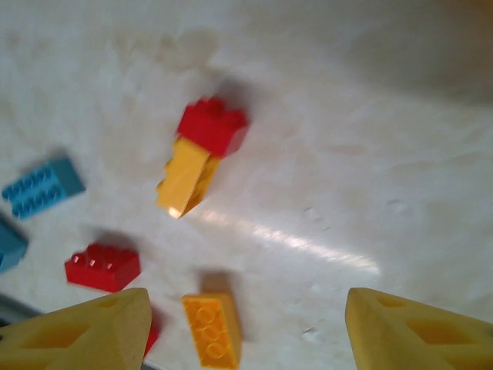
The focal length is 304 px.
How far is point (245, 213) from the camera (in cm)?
21.2
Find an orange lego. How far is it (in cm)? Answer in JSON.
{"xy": [213, 327], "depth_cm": 22.4}
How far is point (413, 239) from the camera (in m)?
0.18
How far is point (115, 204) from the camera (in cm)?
24.5
